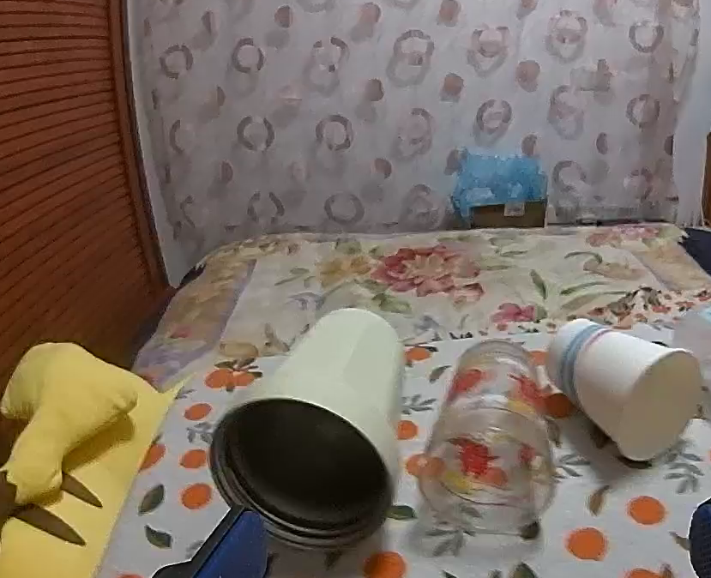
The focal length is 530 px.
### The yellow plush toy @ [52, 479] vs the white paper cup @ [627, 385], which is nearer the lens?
the white paper cup

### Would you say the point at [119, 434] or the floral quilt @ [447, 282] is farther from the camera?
the floral quilt @ [447, 282]

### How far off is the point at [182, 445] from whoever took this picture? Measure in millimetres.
around 339 millimeters

